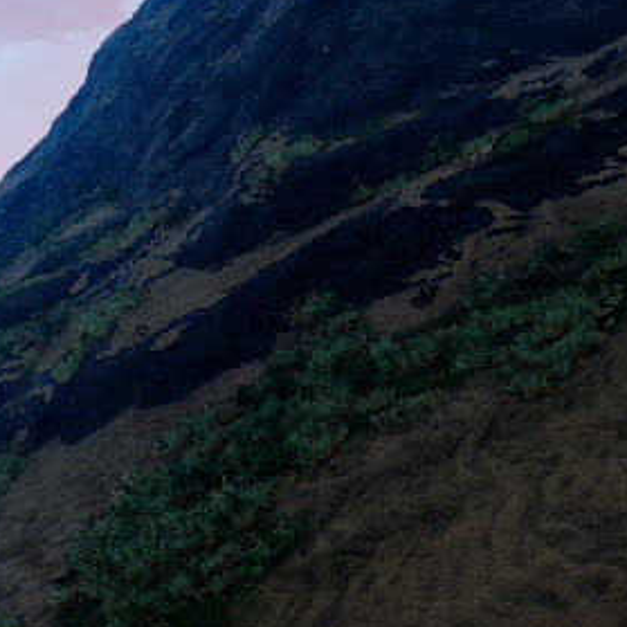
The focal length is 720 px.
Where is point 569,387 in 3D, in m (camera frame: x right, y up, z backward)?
(2.11, -0.61, -5.65)

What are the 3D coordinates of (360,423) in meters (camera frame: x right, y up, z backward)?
(0.53, -1.17, -7.59)

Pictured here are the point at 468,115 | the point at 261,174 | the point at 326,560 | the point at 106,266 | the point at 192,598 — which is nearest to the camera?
the point at 326,560

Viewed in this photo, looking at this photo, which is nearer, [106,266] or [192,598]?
[192,598]

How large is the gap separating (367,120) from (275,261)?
16.8 ft

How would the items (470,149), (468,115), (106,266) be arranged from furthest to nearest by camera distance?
(106,266), (468,115), (470,149)

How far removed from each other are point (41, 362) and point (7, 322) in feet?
11.9

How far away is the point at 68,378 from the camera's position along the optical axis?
14905 mm

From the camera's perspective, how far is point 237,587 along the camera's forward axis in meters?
5.42

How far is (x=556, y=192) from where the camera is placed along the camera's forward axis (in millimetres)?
10852

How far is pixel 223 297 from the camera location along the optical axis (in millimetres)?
13522

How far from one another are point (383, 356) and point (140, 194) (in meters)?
15.3

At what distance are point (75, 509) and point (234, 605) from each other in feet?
19.0

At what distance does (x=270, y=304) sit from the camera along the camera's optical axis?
12.7 metres

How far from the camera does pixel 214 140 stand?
68.1 feet

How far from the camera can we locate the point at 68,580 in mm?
7547

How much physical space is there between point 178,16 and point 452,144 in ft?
81.8

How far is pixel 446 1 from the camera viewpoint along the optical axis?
59.6ft

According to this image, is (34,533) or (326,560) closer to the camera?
(326,560)

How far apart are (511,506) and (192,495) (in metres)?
4.68

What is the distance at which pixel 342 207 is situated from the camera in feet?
48.0

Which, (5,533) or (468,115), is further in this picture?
(468,115)

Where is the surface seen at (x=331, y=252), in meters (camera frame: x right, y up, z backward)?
(0.37, 1.03, -12.45)
